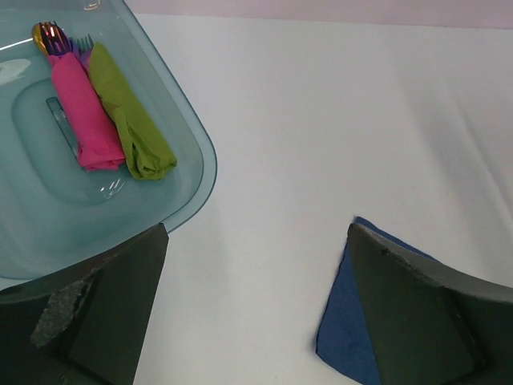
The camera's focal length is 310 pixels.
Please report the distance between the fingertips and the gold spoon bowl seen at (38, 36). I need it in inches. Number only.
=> 16.9
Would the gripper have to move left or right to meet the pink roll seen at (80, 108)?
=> left
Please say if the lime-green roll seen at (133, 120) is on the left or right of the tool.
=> left
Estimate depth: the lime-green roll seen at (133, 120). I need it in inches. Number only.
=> 15.2
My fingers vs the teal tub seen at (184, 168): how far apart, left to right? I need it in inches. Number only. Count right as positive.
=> -3.6
